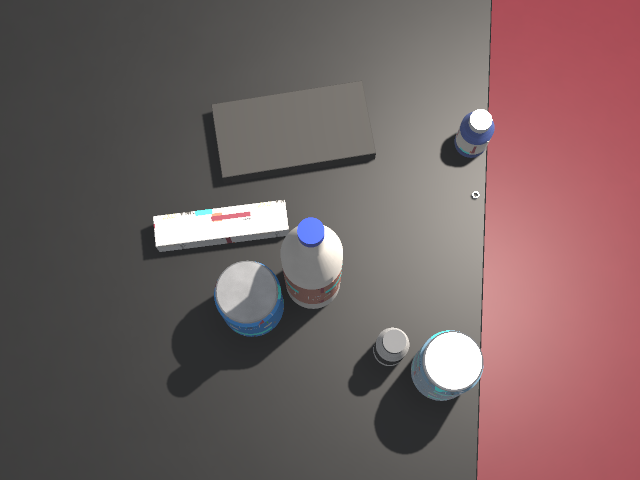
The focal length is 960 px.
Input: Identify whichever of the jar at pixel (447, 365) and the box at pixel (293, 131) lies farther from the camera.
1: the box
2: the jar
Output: 1
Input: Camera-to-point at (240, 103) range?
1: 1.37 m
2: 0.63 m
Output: 1
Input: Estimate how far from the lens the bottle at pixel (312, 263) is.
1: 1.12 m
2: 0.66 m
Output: 1
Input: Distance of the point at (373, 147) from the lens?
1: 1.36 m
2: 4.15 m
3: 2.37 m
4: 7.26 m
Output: 1
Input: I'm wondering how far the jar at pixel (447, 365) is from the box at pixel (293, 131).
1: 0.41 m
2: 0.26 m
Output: 1
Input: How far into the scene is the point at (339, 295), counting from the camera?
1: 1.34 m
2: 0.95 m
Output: 1
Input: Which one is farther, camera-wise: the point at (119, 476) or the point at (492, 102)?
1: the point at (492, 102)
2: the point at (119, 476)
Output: 1
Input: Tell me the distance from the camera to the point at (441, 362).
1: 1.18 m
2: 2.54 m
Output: 1
